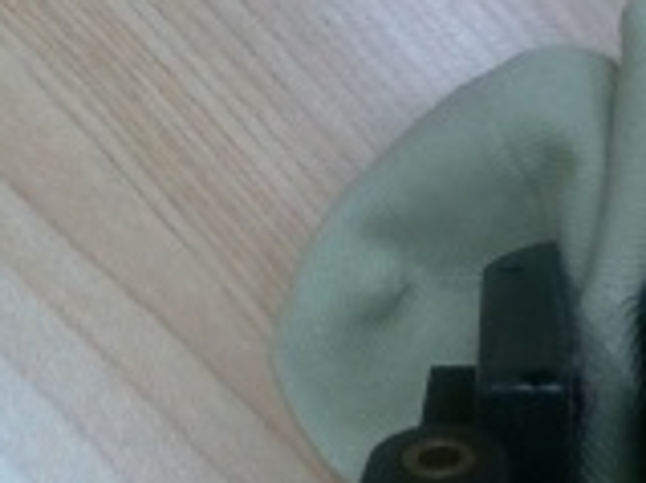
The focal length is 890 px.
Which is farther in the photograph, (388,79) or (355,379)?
(388,79)

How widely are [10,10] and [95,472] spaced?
6.2cm

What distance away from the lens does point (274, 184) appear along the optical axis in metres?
0.12

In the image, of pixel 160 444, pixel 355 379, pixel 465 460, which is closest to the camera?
pixel 465 460

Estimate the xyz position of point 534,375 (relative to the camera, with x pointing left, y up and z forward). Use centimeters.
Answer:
(-1.8, -1.2, 7.5)

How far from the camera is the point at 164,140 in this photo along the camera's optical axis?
0.12 metres

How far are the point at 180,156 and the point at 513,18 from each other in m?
0.05

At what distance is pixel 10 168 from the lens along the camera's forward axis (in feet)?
0.41

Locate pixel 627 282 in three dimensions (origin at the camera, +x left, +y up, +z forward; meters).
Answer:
(-0.032, -0.004, 0.088)

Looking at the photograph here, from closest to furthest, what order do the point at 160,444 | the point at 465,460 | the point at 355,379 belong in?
1. the point at 465,460
2. the point at 355,379
3. the point at 160,444

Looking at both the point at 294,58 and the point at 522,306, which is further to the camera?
the point at 294,58

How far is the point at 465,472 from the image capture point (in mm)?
68

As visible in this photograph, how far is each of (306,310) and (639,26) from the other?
1.90 inches

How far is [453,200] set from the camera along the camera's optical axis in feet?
0.31

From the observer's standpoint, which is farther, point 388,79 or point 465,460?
point 388,79

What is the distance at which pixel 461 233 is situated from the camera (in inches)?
3.78

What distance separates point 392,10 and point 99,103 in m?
0.04

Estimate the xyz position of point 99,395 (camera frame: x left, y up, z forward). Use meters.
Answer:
(0.027, -0.019, 0.116)

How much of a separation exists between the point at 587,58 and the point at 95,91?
66mm

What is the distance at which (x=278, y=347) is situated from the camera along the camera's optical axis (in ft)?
0.35

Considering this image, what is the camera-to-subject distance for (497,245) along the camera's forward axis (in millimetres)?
97

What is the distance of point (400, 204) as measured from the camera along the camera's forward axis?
95 millimetres

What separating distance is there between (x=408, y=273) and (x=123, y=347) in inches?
1.60
